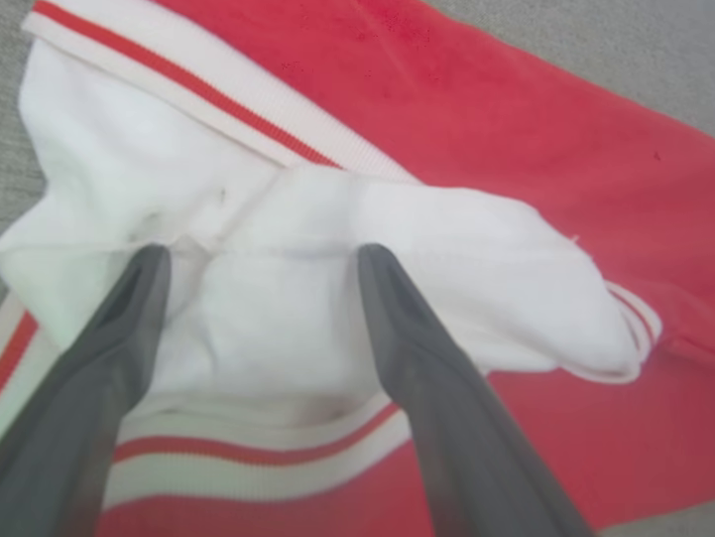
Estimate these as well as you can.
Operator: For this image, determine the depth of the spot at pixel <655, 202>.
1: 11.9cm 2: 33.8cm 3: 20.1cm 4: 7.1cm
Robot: 3
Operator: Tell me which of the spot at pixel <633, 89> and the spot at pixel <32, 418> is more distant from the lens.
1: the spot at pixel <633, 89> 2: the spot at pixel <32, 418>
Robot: 1
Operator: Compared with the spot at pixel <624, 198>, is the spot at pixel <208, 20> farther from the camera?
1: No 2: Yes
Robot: 1
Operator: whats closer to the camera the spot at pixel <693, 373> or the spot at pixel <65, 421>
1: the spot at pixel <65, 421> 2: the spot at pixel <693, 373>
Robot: 1
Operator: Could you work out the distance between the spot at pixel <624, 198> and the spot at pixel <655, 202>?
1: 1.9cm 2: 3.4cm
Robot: 1
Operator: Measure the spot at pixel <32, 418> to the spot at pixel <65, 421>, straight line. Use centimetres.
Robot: 0.4cm
